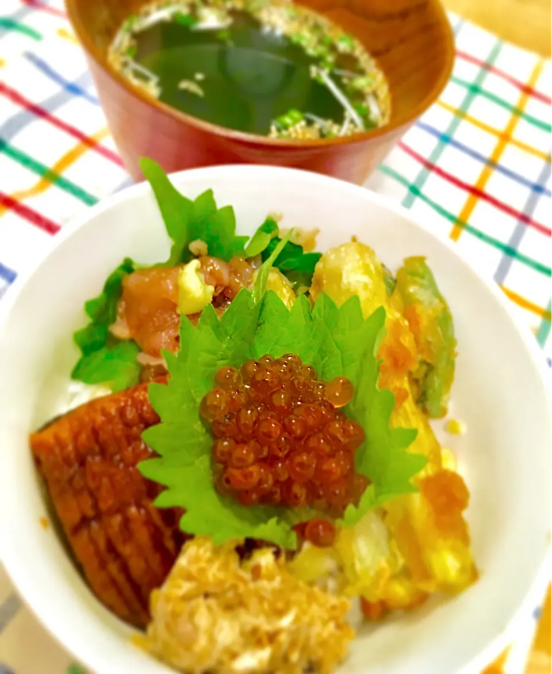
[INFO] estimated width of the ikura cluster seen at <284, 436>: 3.9cm
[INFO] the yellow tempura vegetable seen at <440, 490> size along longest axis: 9.0cm
